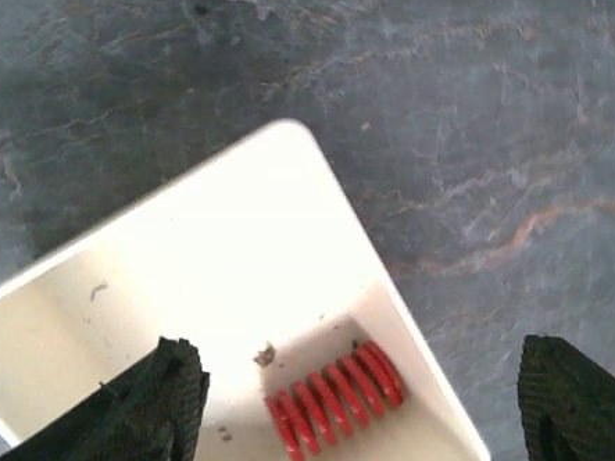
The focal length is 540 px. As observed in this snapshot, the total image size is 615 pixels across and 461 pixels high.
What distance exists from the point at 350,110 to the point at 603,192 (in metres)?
0.141

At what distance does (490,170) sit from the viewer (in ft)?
0.799

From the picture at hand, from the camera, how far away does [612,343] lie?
278 mm

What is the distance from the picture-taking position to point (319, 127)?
22.2cm

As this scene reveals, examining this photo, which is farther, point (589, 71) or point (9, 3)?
point (589, 71)

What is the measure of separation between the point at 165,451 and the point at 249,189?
13.8cm

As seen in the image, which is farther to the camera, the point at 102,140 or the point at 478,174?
the point at 478,174

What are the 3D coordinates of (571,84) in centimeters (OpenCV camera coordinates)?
(12.7, -7.1, 24.5)

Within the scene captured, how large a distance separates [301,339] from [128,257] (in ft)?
0.256

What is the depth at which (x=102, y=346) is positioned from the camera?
0.709ft

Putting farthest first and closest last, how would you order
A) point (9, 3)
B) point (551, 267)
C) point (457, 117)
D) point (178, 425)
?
point (551, 267), point (457, 117), point (9, 3), point (178, 425)

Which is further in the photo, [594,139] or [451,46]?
[594,139]

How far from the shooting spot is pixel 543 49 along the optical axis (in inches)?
9.40

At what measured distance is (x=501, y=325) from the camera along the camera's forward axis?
0.849 feet

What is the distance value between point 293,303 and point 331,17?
0.390ft

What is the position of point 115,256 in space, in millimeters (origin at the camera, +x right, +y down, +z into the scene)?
(-71, 9, 211)

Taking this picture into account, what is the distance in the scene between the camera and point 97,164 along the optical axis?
20.6cm

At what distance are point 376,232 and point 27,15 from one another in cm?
15.3

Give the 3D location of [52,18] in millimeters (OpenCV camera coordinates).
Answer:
(-89, -74, 194)

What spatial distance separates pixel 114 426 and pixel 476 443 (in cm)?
14.9

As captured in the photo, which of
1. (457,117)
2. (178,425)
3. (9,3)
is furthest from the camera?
(457,117)

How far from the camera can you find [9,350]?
0.160 m

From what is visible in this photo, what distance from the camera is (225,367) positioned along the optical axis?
22.9 centimetres
